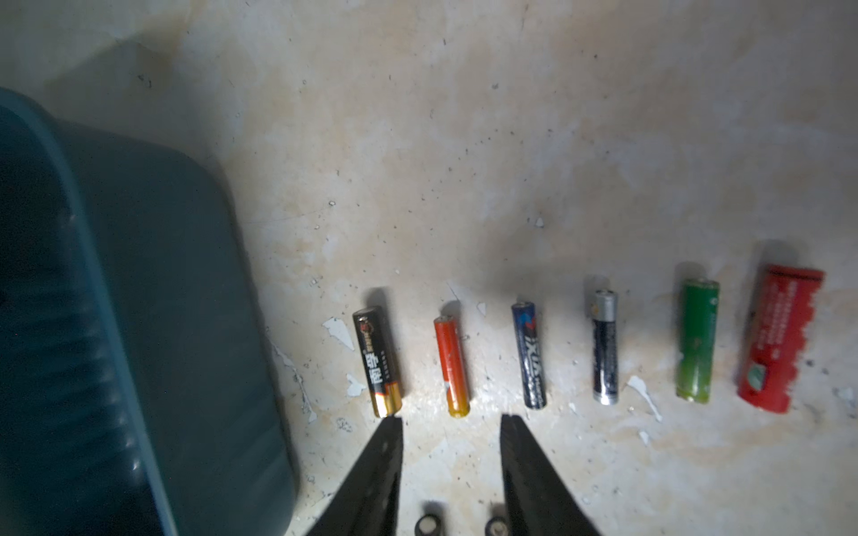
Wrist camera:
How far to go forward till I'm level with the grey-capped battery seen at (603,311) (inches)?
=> The grey-capped battery seen at (603,311) is 1.4in ahead.
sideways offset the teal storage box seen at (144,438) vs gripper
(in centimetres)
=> 10.9cm to the left.
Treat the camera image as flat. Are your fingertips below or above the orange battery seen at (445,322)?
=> In the camera image, the fingertips are below the orange battery seen at (445,322).
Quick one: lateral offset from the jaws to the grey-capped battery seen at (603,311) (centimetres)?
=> 5.9cm to the right.
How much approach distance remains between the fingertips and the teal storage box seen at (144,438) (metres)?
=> Around 0.007m forward.
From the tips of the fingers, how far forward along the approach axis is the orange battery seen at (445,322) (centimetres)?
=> 4.8cm more.
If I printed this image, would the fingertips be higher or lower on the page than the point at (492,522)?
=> In the image, the fingertips appear higher than the point at (492,522).
